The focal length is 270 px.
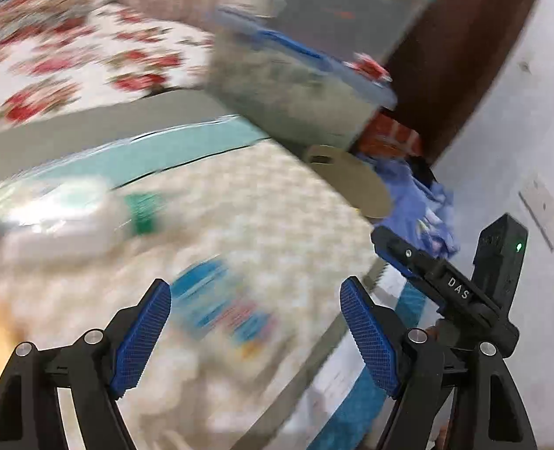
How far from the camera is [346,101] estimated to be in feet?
1.707

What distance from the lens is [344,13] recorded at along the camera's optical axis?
1.462 ft

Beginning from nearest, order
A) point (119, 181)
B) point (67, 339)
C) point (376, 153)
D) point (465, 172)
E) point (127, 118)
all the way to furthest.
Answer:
point (67, 339), point (119, 181), point (127, 118), point (465, 172), point (376, 153)

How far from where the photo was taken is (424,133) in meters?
1.176

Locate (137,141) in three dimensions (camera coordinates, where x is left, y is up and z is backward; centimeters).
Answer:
(20.3, 12.2, -34.2)

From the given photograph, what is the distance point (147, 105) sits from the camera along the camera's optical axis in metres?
0.422

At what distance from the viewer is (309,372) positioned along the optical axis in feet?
0.738

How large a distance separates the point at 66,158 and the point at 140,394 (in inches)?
11.71

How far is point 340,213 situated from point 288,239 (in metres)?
0.125

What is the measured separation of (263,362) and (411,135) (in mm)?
1290

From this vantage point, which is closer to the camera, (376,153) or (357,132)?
(357,132)

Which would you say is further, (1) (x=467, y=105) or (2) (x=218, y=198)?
(1) (x=467, y=105)

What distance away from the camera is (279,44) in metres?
0.451

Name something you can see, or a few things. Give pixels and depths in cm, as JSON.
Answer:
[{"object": "green cap", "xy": [144, 214], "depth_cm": 20.8}, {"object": "fluffy cream-white rug", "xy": [264, 206], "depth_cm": 35.5}, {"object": "tan round bin", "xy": [352, 184], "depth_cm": 62.6}]

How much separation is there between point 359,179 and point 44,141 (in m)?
0.633

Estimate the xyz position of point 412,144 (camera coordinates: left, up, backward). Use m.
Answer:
(-0.681, 0.387, -1.176)

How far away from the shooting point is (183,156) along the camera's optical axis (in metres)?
0.360

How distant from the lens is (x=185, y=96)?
1.610 ft
